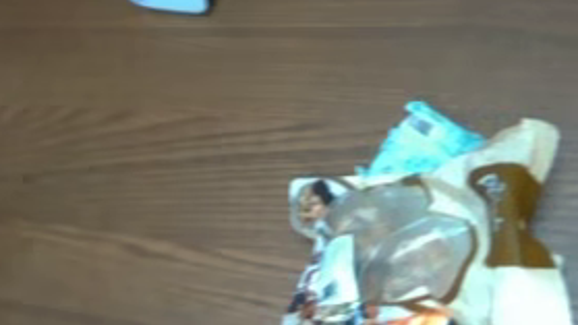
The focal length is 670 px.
> Say whether the spot at (535, 284) is located less than 90 centimetres from the camera that shot this. (yes/no)
yes
> Along the viewing direction, how far away is the spot at (504, 119), in centimetres? Number only.
54
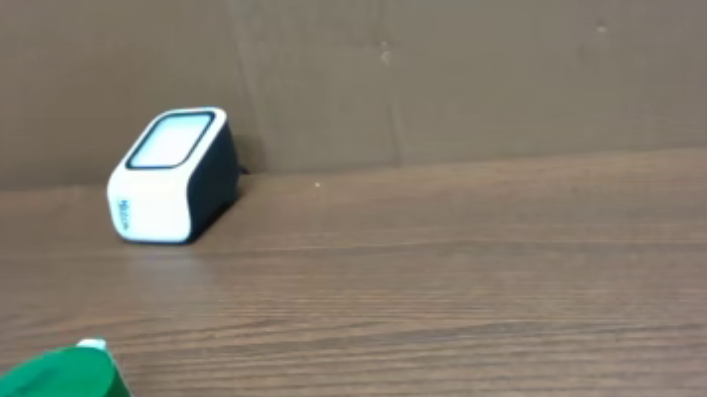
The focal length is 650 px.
> Say whether the spot at (40, 362) is located less than 10 centimetres from the camera that shot this. (yes/no)
no
> Along the viewing direction, how far away is the spot at (505, 161), in centimetres? Number only.
62
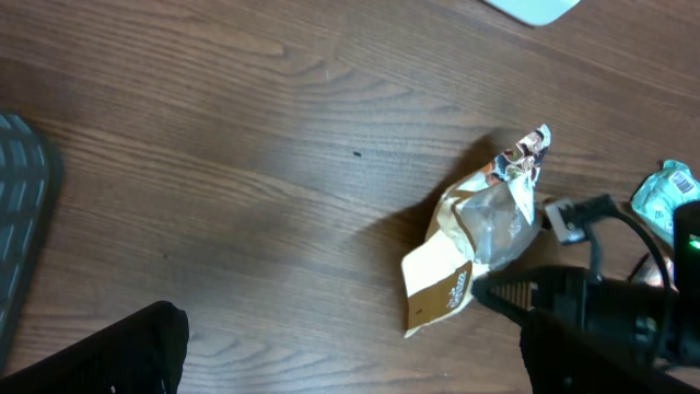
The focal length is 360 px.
> Say whether the spot at (46, 140) is located less than 69 centimetres from the camera that shot this. (yes/no)
yes
> Along the viewing direction, how far away is the spot at (575, 316), in centimetres? Number only.
28
